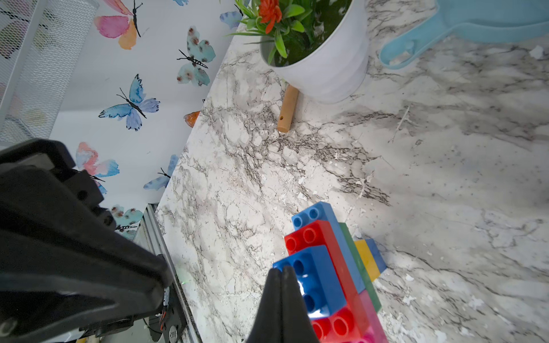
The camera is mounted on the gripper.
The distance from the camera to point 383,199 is 0.231 meters.
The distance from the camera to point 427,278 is 0.192 meters.
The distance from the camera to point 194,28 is 0.540 meters.
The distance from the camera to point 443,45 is 0.228 meters.
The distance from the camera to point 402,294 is 0.200 meters.
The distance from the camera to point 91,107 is 0.476 meters.
